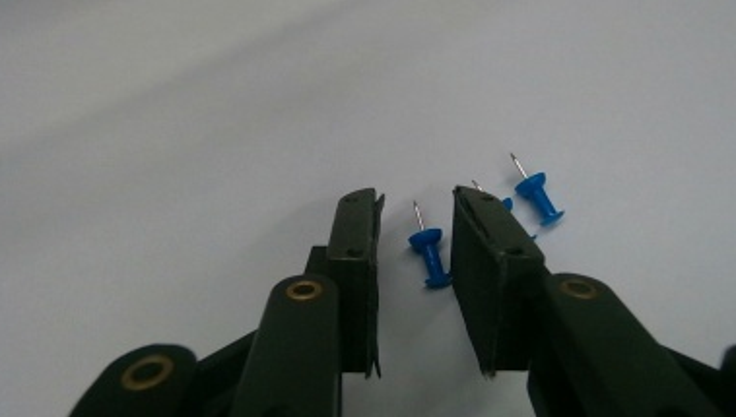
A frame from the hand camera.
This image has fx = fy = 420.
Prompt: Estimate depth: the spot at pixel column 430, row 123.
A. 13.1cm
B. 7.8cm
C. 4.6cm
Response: A

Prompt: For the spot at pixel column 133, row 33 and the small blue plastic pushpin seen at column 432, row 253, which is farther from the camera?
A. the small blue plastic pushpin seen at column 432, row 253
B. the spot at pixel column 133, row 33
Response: B

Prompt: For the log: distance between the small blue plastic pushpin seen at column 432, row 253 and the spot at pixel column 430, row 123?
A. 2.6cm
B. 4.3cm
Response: B

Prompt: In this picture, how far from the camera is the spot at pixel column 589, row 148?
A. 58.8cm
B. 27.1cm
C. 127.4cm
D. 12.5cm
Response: D

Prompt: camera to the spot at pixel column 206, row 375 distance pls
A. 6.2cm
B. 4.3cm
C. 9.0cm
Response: A

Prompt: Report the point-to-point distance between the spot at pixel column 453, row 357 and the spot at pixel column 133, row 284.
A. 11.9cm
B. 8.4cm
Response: B

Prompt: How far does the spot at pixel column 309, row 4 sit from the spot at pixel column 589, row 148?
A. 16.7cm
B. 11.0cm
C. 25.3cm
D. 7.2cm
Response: B

